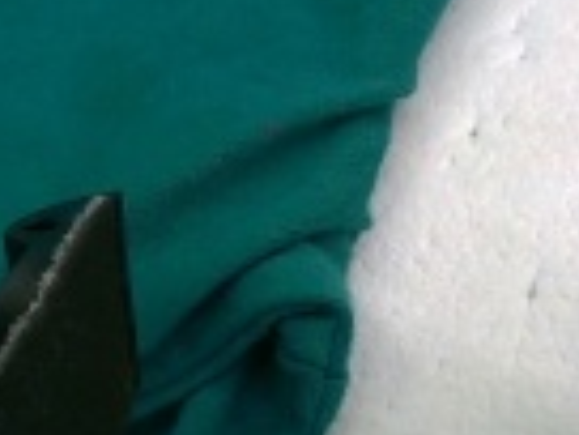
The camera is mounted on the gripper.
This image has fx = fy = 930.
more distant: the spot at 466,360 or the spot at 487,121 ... The spot at 487,121.
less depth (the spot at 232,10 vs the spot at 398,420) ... The spot at 398,420.
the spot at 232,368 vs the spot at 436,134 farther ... The spot at 436,134.
